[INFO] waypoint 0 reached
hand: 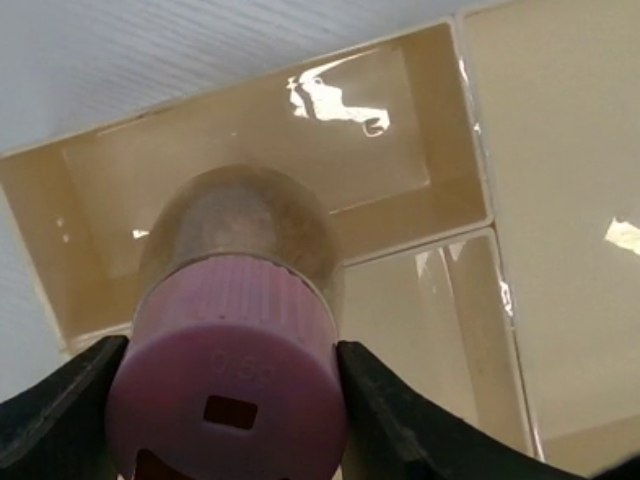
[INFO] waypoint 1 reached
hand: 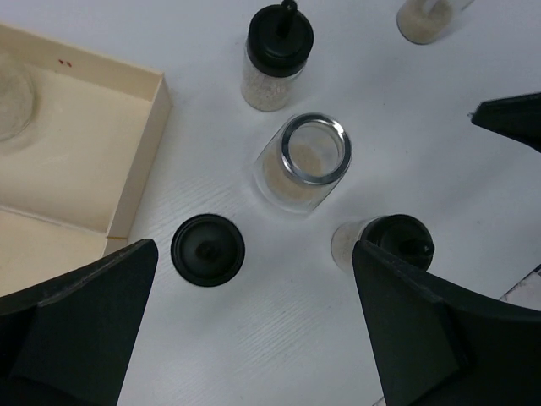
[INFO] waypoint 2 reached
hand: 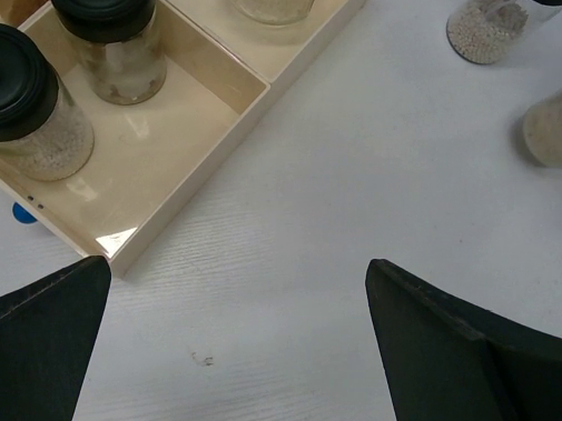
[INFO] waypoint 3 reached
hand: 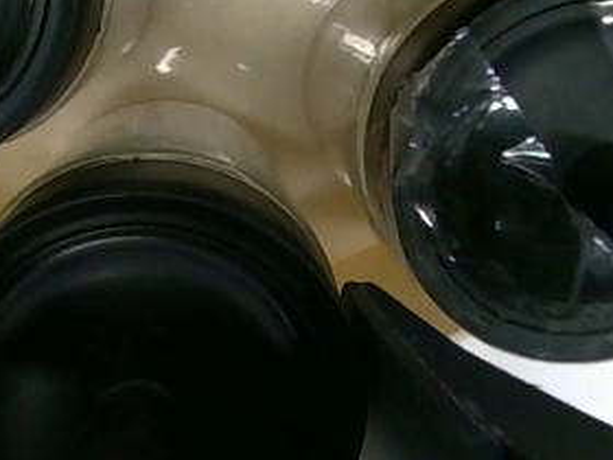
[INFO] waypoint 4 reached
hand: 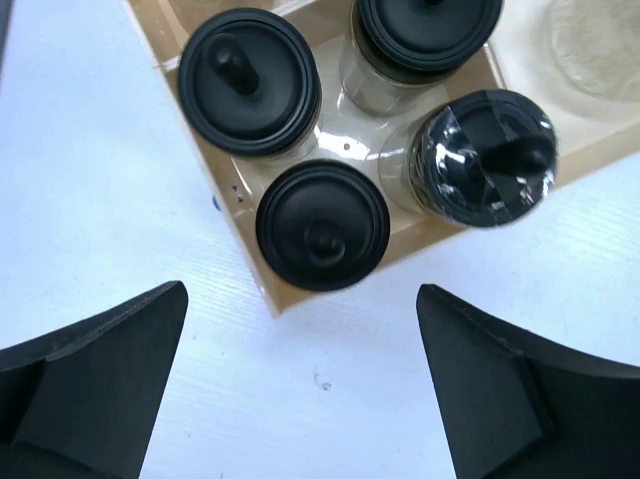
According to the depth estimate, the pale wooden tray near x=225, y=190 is 23 cm from the camera.
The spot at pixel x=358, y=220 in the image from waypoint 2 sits 36 cm from the camera.
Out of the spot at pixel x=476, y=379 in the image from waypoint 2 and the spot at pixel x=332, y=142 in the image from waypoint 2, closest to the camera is the spot at pixel x=476, y=379 in the image from waypoint 2.
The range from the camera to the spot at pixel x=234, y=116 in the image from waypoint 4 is 17 cm.
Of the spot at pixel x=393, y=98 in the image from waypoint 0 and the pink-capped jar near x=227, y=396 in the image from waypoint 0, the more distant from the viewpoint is the spot at pixel x=393, y=98 in the image from waypoint 0.
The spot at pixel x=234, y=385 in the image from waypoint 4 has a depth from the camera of 31 cm.
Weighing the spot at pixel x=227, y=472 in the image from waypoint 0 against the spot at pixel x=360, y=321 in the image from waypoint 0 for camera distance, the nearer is the spot at pixel x=227, y=472 in the image from waypoint 0.
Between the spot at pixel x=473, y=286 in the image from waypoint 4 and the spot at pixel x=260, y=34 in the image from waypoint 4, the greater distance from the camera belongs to the spot at pixel x=473, y=286 in the image from waypoint 4.
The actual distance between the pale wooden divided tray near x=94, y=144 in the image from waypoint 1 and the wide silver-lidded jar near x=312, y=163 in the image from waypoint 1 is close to 25 cm.
